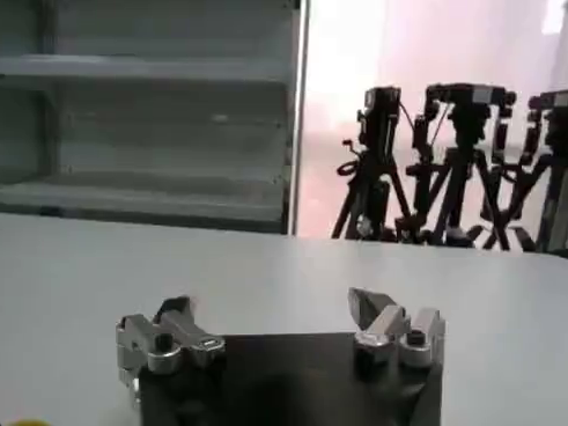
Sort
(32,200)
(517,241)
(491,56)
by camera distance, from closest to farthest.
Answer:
1. (32,200)
2. (517,241)
3. (491,56)

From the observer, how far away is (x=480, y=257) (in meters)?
0.533

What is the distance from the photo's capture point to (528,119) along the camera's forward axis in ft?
4.037

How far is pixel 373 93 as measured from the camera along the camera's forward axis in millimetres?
1068

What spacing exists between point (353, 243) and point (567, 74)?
1399 mm

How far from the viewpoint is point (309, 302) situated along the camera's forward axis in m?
0.370

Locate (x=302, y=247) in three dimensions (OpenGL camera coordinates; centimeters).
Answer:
(2.5, -4.8, -53.5)

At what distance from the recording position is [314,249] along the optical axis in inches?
20.69

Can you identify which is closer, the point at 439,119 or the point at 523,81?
the point at 439,119

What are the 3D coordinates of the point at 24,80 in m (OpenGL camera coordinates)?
(-0.869, 0.443, -1.245)

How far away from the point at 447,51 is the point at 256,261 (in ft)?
4.326

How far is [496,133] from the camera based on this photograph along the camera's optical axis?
46.90 inches

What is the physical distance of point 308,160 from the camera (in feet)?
4.533

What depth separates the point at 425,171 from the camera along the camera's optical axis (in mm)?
1097

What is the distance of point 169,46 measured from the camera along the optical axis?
1.339m

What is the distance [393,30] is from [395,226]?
72.7 centimetres

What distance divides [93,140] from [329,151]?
2.855 ft

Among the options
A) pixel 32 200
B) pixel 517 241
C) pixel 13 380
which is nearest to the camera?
pixel 13 380

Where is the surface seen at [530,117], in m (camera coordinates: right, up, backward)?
(0.769, 0.297, -1.226)

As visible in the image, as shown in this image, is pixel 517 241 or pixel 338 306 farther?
pixel 517 241

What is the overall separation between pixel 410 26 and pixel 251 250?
1.260 meters

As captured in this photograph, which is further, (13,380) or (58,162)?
(58,162)

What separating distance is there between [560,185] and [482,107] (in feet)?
1.020
